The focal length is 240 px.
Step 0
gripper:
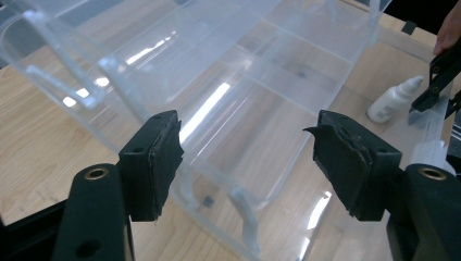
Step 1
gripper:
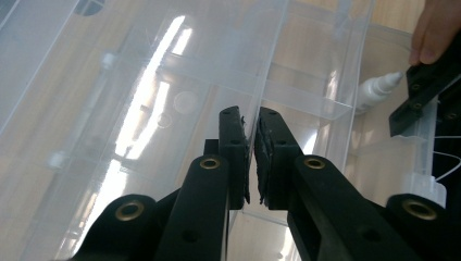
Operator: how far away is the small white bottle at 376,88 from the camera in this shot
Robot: 0.255 metres.
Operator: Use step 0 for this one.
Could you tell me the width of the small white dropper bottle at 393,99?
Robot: 0.031 metres.
